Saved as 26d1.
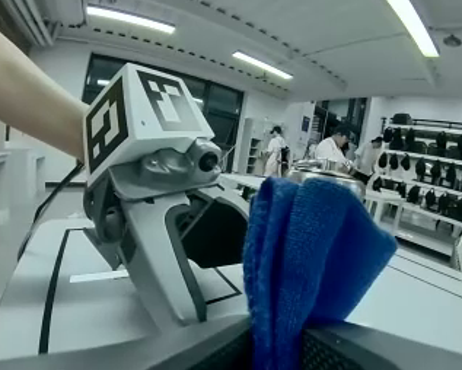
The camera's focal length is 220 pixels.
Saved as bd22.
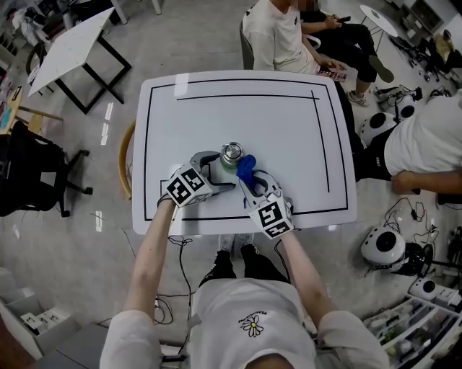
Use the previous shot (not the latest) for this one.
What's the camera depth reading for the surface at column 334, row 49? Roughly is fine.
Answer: about 2.9 m
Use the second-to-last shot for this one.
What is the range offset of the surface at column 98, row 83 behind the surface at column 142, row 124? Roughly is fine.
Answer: about 3.9 m
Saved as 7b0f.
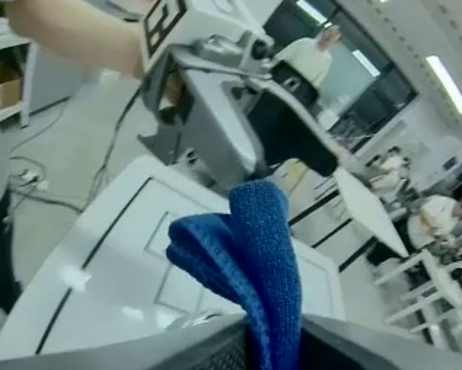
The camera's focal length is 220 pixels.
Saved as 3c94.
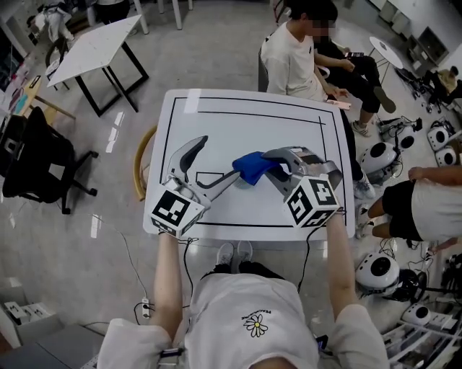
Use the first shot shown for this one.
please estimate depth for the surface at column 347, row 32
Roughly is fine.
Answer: about 2.4 m
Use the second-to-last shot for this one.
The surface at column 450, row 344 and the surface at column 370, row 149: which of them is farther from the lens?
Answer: the surface at column 370, row 149
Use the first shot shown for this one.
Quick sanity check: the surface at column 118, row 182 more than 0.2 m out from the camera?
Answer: no
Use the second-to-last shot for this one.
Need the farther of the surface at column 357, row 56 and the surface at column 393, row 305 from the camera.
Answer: the surface at column 357, row 56
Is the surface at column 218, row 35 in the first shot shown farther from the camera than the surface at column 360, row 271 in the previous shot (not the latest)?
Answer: yes
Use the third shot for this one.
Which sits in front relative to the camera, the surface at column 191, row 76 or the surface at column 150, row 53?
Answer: the surface at column 191, row 76
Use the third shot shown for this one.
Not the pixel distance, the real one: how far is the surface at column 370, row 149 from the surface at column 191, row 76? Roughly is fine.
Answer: about 5.2 m
